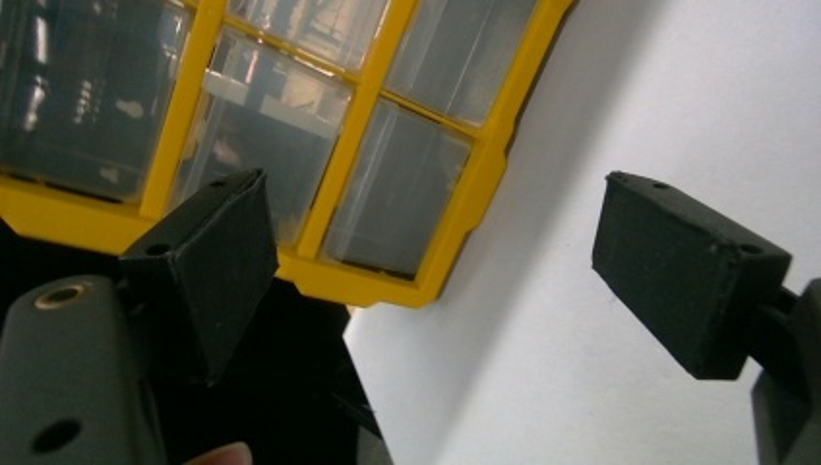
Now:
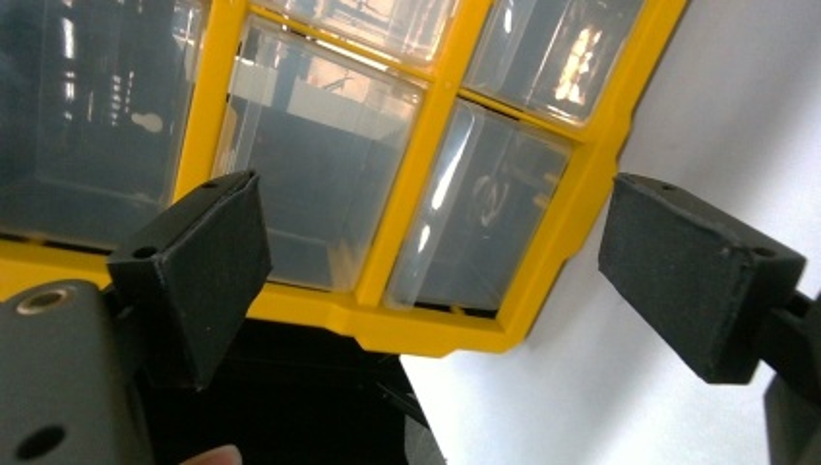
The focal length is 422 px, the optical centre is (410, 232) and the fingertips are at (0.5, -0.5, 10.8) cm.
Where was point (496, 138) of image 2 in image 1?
[410, 131]
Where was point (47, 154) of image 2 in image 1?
[43, 127]
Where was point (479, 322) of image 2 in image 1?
[399, 281]
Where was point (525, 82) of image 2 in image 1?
[431, 87]
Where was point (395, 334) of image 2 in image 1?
[328, 282]
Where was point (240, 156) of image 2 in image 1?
[206, 136]
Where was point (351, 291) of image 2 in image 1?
[293, 245]
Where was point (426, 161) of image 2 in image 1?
[354, 146]
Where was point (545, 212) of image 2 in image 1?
[452, 193]
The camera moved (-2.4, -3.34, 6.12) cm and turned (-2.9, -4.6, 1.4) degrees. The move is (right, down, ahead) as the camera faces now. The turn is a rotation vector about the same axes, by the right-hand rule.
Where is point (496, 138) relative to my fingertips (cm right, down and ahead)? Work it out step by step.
Match in image 1: (410, 131)
Lens distortion: small
Without the rotation = (410, 131) rotated by (2.9, 4.6, -1.4) degrees = (441, 107)
Shift in x = 441 - 496 = -55 px
Pixels from centre = 441 - 410 = 31 px
Depth = (focal length × move right - pixels from centre × move ahead) / shift = (422 × (-2.4) - 31 × 6.12) / (-55) = (-1012.8 - 189.72) / (-55) = -1202.52 / (-55) = 21.9 cm
Right of the camera = (x - centre x) × depth / focal length = (496 - 410) × 21.9 / 422 = 4.5 cm
Down from the camera = (y - centre y) × depth / focal length = (138 - 232) × 21.9 / 422 = -4.9 cm
Offset = (right, down, depth) - fingertips = (4.5, -4.9, 21.9) - (0.5, -0.5, 10.8) = (4.0, -4.4, 11.1) cm
Is that point where the fingertips would close? no
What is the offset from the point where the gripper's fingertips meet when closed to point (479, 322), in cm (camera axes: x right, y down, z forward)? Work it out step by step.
Match in image 1: (399, 281)
Lens distortion: small
Without the rotation = (399, 281) rotated by (2.9, 4.6, -1.4) degrees = (434, 259)
Shift in y = 259 - 322 = -63 px
Pixels from centre = 259 - 232 = 27 px
Depth = (focal length × move down - pixels from centre × move ahead) / shift = (422 × (-3.34) - 27 × 6.12) / (-63) = (-1409.48 - 165.24) / (-63) = -1574.72 / (-63) = 25.0 cm
Right of the camera = (x - centre x) × depth / focal length = (479 - 410) × 25.0 / 422 = 4.1 cm
Down from the camera = (y - centre y) × depth / focal length = (322 - 232) × 25.0 / 422 = 5.3 cm
Offset = (right, down, depth) - fingertips = (4.1, 5.3, 25.0) - (0.5, -0.5, 10.8) = (3.6, 5.8, 14.2) cm
Is that point where the fingertips would close? no
